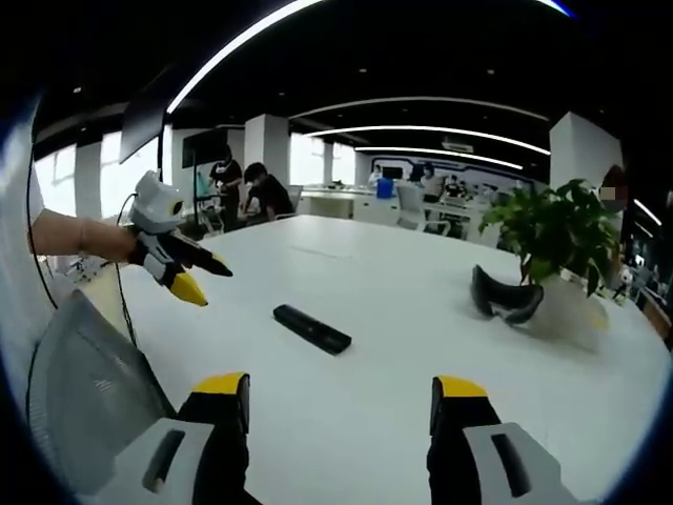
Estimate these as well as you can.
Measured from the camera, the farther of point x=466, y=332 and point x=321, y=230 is point x=321, y=230.
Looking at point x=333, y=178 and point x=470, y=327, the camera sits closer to point x=470, y=327.
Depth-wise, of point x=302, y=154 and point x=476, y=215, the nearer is point x=476, y=215.
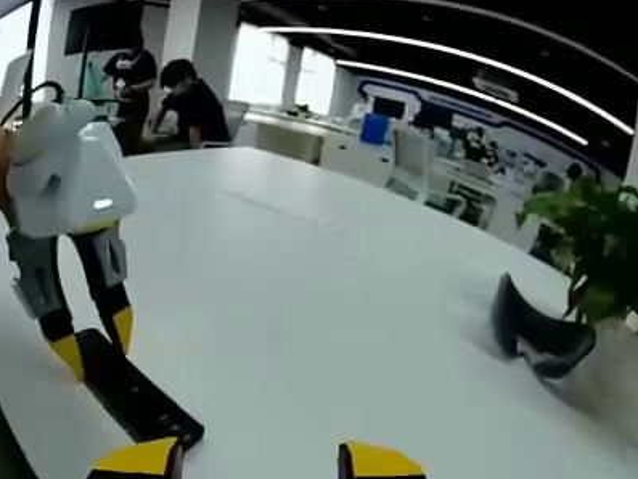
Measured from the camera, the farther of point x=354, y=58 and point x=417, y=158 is point x=354, y=58.
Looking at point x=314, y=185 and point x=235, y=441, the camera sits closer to point x=235, y=441.
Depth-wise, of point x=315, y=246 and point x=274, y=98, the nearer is point x=315, y=246.
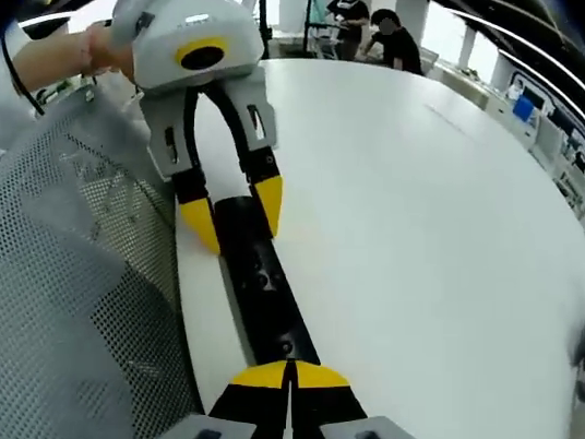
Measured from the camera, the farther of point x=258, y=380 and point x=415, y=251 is point x=415, y=251.
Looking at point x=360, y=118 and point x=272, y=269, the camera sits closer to point x=272, y=269.
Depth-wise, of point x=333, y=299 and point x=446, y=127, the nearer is point x=333, y=299.
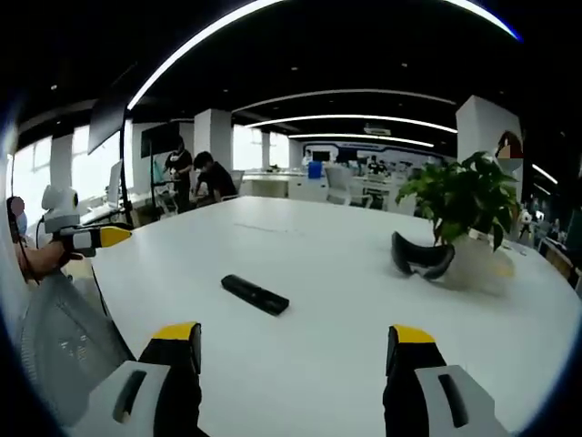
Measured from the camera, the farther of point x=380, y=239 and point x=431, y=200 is point x=380, y=239.
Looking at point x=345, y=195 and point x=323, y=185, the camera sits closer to point x=345, y=195.
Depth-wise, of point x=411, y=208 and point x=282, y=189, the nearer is point x=411, y=208.
